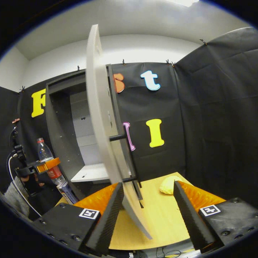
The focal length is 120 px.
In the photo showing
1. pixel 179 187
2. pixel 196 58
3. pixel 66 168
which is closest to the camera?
pixel 179 187

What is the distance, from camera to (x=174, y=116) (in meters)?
1.037

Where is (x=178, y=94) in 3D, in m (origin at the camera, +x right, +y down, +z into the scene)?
(0.488, -0.400, 1.041)

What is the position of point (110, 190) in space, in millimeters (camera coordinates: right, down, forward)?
(-25, 83, 118)

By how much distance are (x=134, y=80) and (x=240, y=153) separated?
1131 mm

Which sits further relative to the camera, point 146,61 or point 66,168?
point 146,61

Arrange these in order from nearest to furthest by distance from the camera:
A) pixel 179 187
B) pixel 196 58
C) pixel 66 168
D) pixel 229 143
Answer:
pixel 179 187 < pixel 66 168 < pixel 229 143 < pixel 196 58

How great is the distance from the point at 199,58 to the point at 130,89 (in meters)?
0.726

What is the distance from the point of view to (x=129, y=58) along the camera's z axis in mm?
996

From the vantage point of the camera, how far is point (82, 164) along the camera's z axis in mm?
717

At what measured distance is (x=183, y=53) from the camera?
41.72 inches

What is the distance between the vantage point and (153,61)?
101.9cm

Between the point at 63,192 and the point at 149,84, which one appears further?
the point at 149,84

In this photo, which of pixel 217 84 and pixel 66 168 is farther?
pixel 217 84

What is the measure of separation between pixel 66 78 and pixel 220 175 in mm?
1361

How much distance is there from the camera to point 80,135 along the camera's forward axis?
0.746m

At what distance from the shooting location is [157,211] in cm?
46.5

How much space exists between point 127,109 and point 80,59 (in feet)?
2.848

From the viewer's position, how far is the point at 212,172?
0.772m

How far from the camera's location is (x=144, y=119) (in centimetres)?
100.6

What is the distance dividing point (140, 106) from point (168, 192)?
2.630ft

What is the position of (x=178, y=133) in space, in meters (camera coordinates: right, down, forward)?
(0.477, 0.045, 1.045)

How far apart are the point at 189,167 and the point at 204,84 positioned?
947mm
